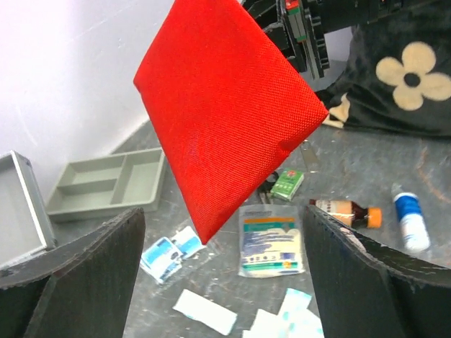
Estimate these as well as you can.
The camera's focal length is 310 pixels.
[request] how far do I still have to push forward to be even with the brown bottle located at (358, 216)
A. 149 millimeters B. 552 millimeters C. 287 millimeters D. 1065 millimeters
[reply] A. 149 millimeters
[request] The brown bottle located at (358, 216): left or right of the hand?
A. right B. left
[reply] A. right
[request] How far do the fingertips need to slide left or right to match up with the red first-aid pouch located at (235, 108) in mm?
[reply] 8 millimeters right
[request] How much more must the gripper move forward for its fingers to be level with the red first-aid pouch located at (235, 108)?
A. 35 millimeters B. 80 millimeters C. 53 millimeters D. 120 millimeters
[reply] B. 80 millimeters
